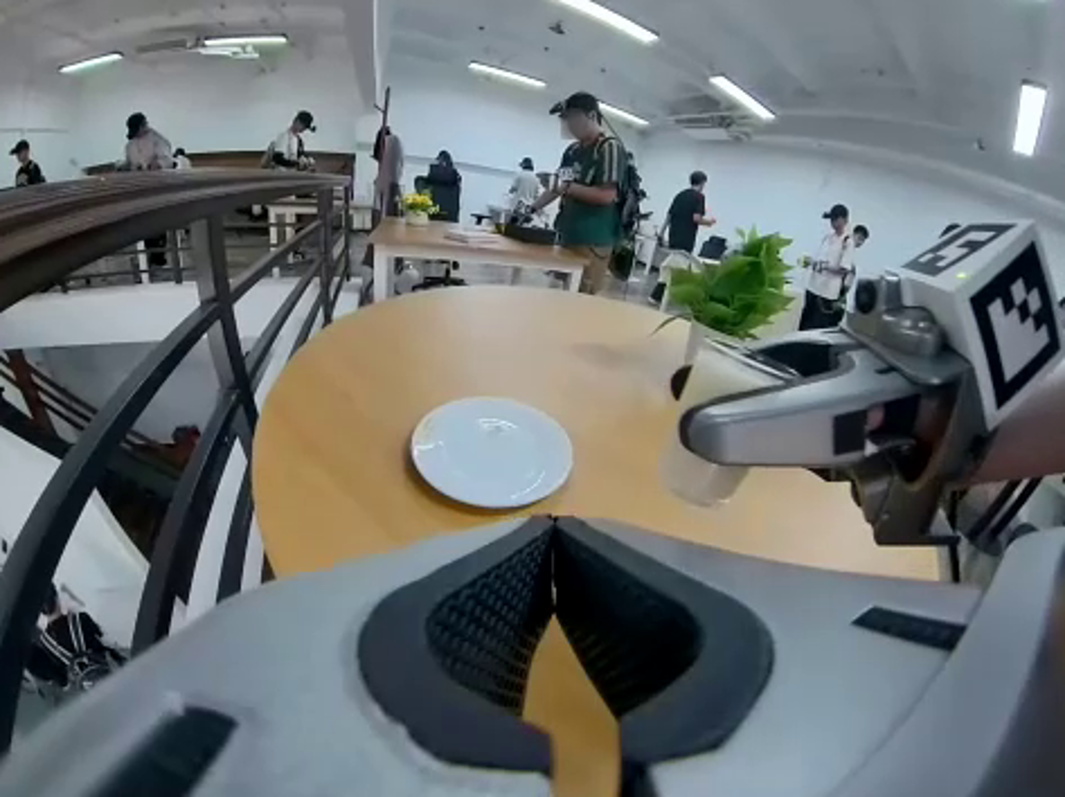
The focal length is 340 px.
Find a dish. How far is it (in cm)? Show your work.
Position in the image: (494, 449)
Edges: (408, 453), (573, 453)
Apparent size = 573 - 408 = 165 px
Physical size ≈ 15.4 cm
Depth = focal length · physical size / apparent size = 340 · 15.4 / 165 = 31.7 cm
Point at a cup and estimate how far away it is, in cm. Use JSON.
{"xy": [703, 485], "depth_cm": 15.5}
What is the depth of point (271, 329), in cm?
74.7
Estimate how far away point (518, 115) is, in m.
5.527
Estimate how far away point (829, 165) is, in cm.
386.2
